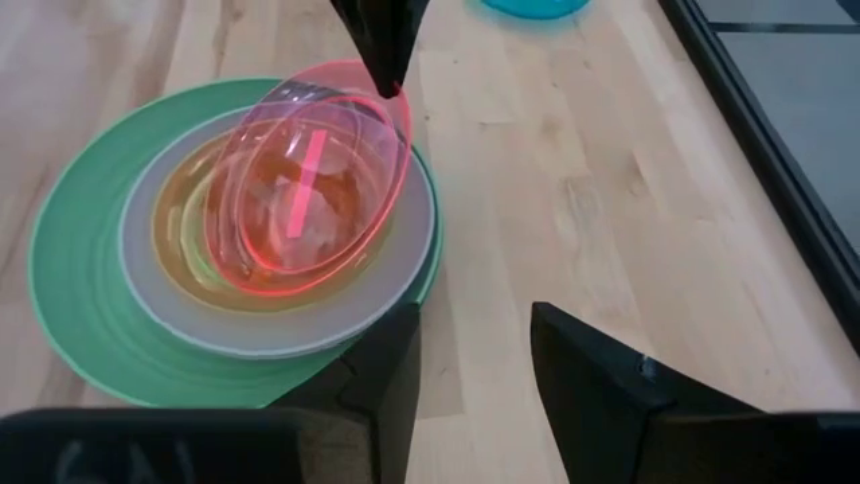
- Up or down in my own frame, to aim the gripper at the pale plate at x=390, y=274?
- Down
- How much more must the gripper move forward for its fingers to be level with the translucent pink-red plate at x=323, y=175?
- 214mm
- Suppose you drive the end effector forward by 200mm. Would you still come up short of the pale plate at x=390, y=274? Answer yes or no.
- No
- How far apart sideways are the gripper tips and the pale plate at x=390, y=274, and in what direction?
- Left: 37mm
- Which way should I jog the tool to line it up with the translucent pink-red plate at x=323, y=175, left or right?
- Left
